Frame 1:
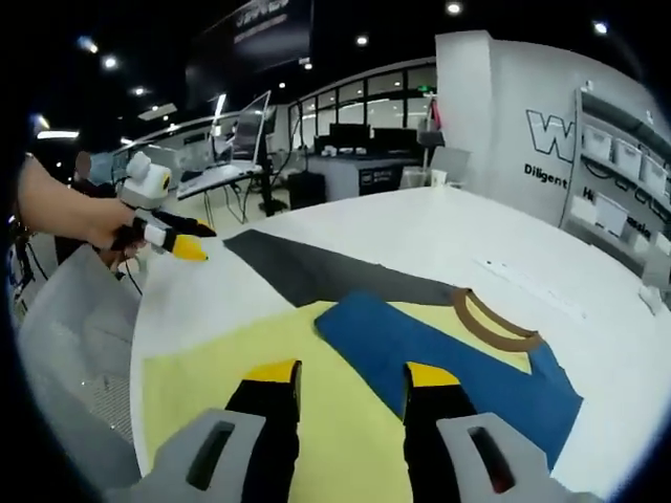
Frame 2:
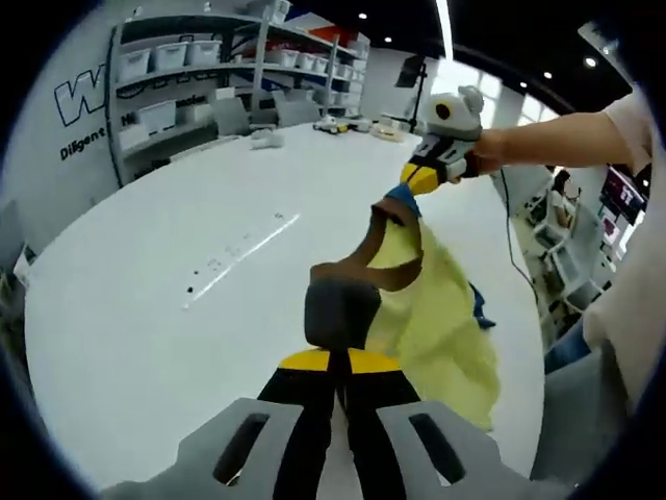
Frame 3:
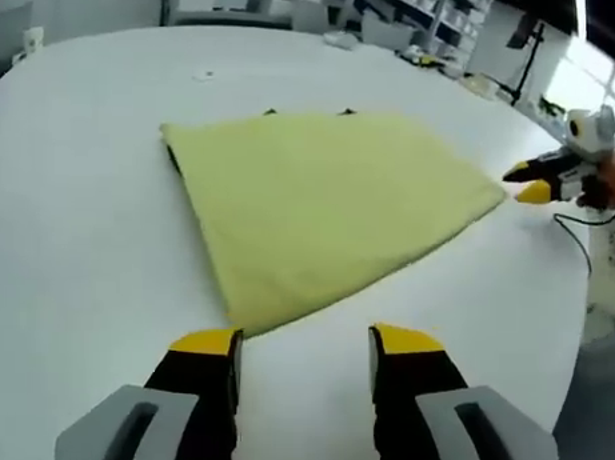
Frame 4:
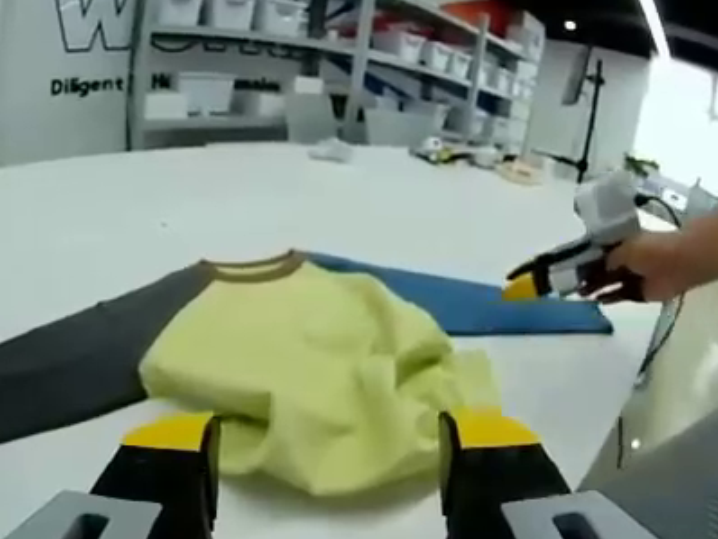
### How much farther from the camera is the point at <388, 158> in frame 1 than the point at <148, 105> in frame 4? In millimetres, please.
452 mm

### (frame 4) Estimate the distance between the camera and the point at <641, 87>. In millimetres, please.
Roughly 3880 mm

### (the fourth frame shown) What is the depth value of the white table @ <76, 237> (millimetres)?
Roughly 444 mm

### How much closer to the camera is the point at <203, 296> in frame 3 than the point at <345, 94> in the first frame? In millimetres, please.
3873 mm

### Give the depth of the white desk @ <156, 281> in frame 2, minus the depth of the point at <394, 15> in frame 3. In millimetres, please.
-2630 mm

